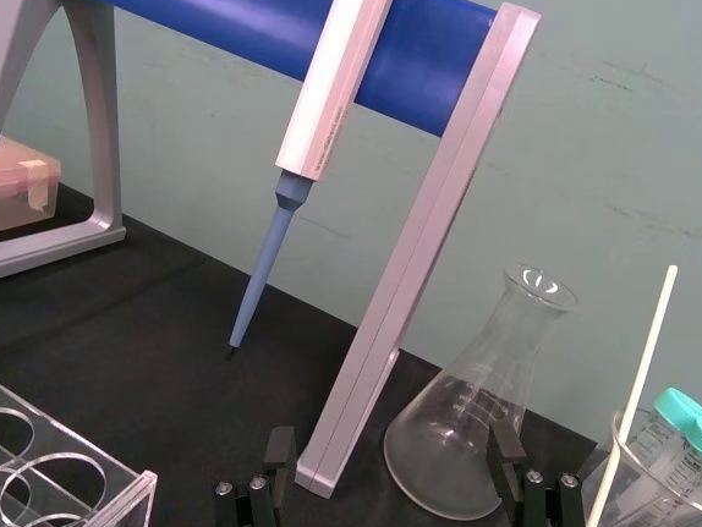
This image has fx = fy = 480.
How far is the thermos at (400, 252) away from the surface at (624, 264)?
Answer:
I can't spot any thermos.
Find a pipette. Give the pixel, then the depth in inches.
Answer:
(333, 80), 8.9 in
How far back from the lens is the surface at (371, 83)?
Answer:
9.9 in
which one closer to camera, the surface at (103, 402) or the surface at (473, 87)?
Answer:
the surface at (473, 87)
